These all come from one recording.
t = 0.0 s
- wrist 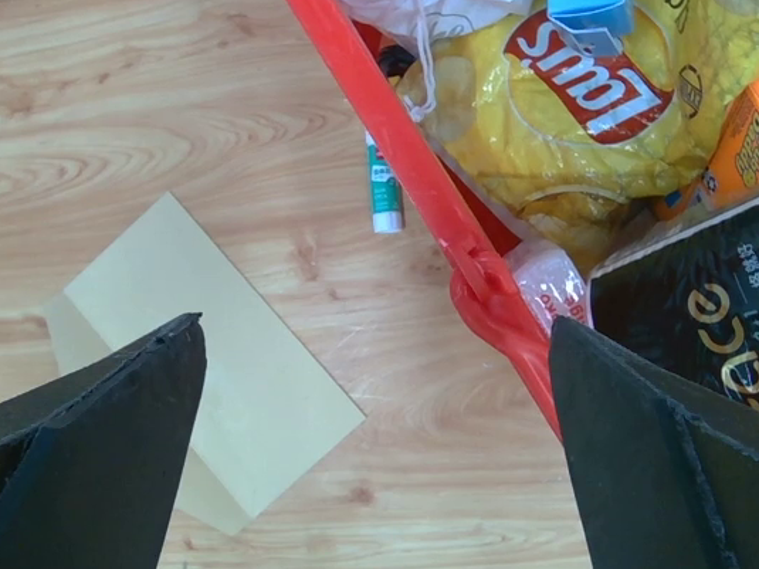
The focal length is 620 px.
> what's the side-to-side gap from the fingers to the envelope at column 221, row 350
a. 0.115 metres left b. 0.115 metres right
a.
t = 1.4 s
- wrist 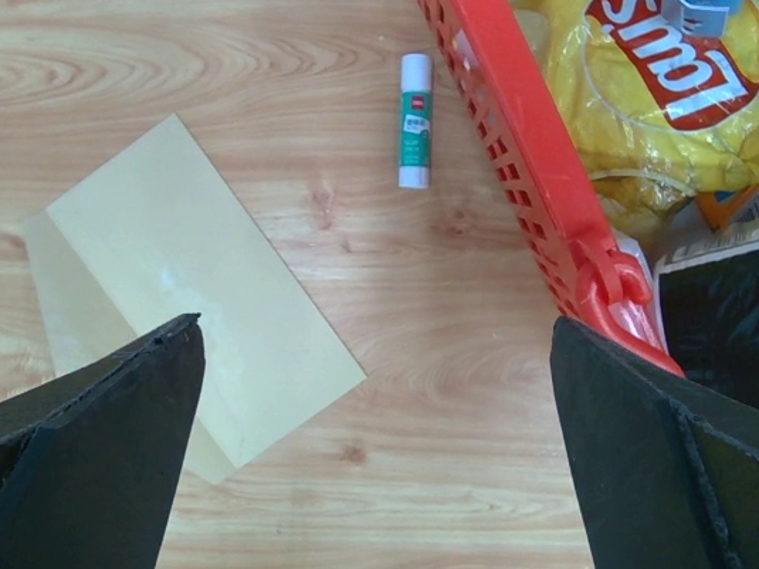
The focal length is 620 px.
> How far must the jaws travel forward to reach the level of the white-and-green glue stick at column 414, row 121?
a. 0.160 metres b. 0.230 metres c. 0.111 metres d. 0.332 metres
b.
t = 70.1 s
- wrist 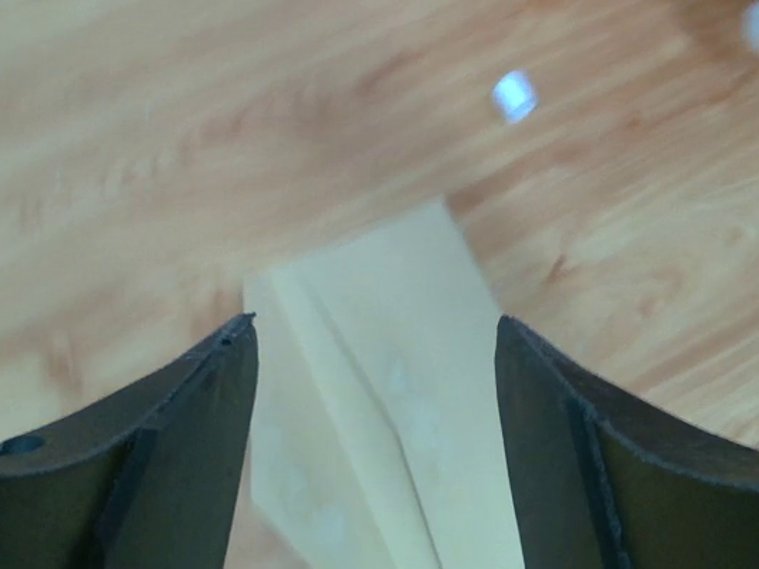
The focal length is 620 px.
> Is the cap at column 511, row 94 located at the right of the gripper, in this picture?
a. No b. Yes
b.
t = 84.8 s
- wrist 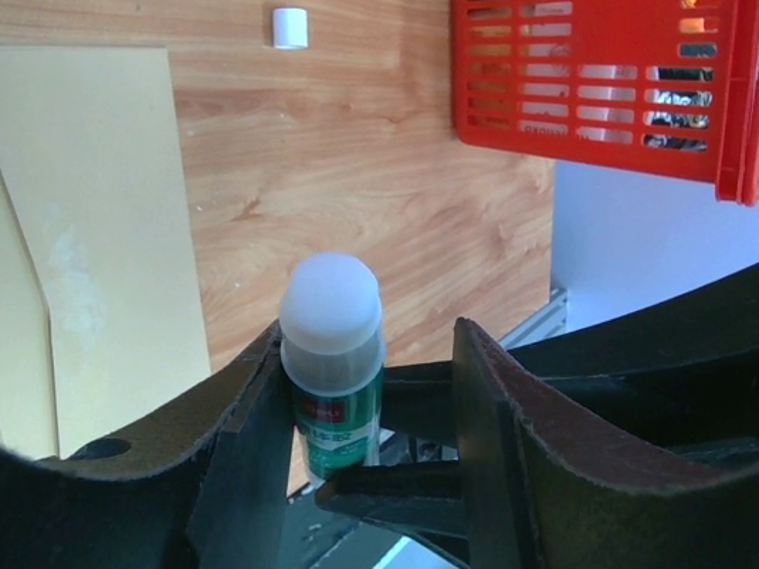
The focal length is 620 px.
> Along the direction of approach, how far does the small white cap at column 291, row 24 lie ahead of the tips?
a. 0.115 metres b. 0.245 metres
b.
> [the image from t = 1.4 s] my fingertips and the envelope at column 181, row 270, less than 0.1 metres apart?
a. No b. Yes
a.
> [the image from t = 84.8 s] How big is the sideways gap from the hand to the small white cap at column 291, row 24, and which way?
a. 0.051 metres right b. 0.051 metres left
b.
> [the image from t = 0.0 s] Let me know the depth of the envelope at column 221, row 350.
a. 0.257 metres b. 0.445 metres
b.
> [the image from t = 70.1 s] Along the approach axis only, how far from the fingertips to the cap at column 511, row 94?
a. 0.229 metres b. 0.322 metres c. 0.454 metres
a.
